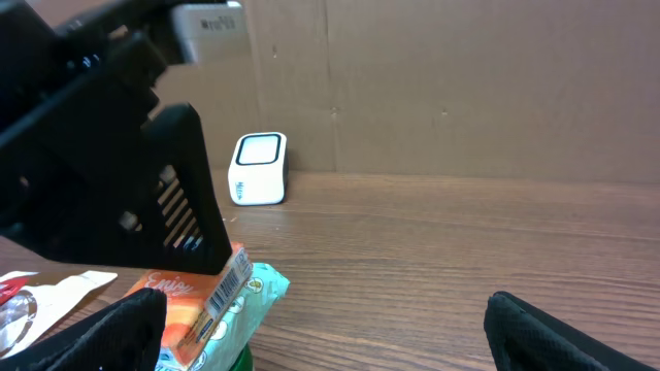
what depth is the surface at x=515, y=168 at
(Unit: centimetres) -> 56.9 centimetres
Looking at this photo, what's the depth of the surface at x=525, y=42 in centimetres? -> 48.6 centimetres
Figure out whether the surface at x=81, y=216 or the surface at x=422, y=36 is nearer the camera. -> the surface at x=81, y=216
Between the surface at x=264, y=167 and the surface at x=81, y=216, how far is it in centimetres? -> 44.0 centimetres
